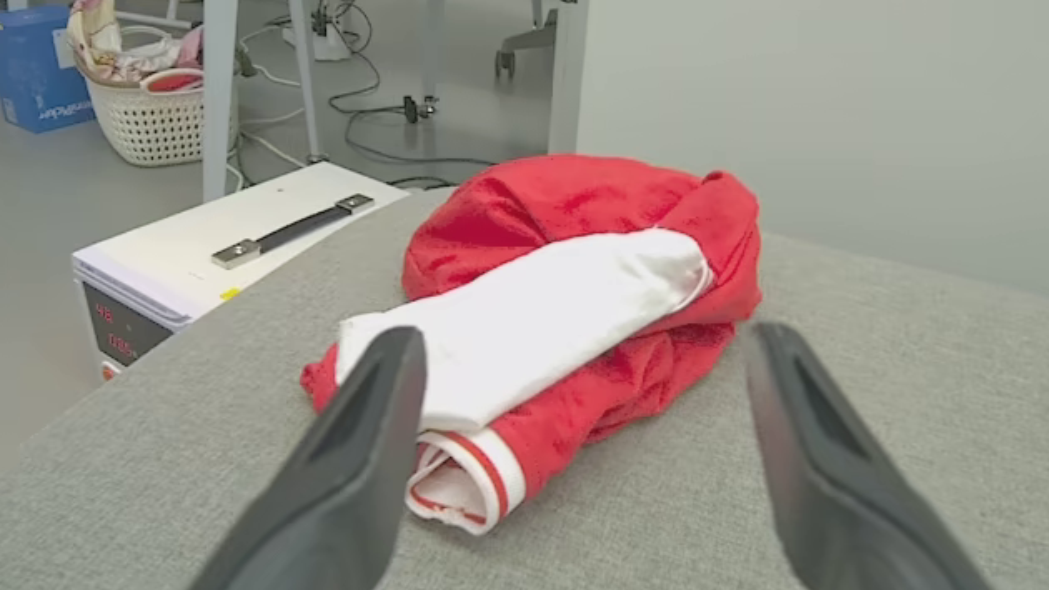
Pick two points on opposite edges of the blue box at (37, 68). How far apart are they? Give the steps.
True span ≈ 20.4 cm
Edge pixels: (23, 10), (52, 128)
Span in the image = √((52 - 23)² + (128 - 10)²) = 122 px
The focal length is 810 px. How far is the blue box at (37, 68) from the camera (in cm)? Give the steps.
Depth = focal length · true span / span in the image = 810 · 20.4 / 122 = 135.4 cm
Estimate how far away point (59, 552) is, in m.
0.264
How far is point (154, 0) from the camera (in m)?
2.234
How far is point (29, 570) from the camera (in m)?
0.259
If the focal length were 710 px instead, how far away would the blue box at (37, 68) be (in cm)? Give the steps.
Depth = focal length · true span / span in the image = 710 · 20.4 / 122 = 118.7 cm
